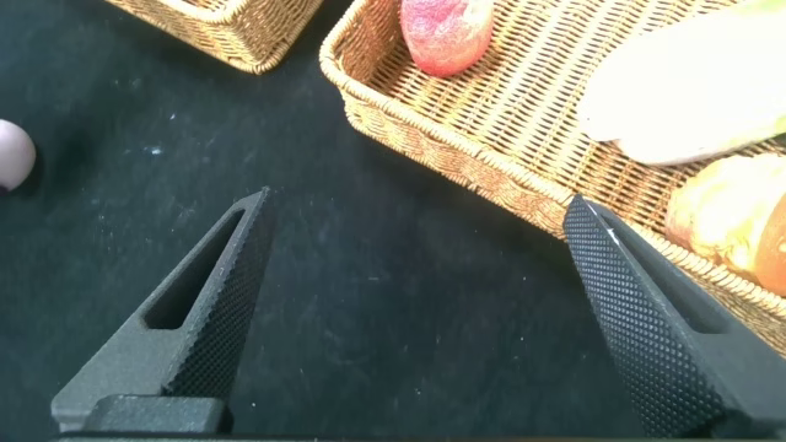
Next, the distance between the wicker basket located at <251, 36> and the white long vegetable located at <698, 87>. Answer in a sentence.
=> They're about 312 millimeters apart.
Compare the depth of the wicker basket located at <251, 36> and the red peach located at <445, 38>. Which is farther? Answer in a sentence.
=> I think the wicker basket.
